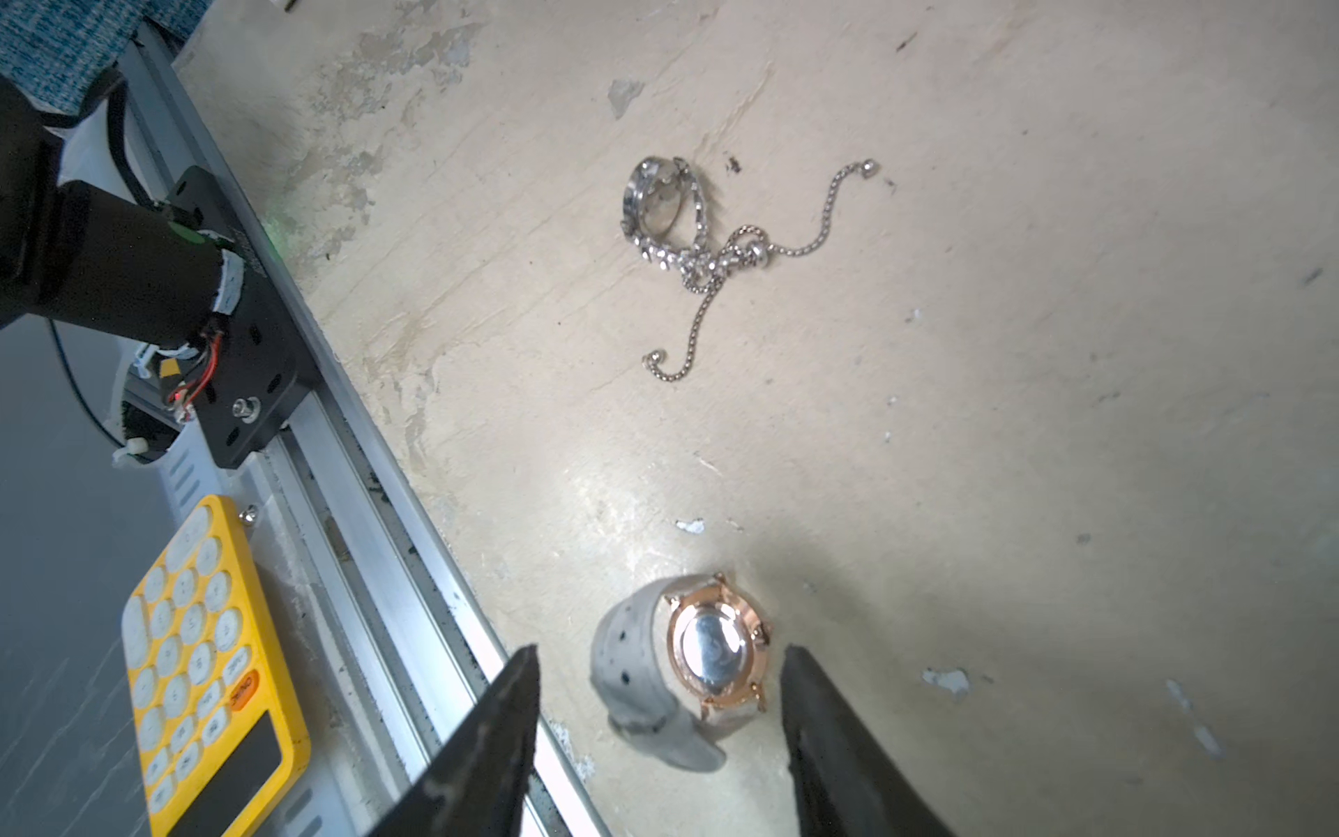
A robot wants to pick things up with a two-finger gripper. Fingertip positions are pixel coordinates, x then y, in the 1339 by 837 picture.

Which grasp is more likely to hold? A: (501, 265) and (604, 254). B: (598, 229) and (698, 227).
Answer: B

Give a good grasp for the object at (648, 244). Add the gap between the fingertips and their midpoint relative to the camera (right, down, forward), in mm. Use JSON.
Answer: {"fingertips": [[610, 206], [702, 208]], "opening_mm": 39, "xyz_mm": [-3, -75, 182]}

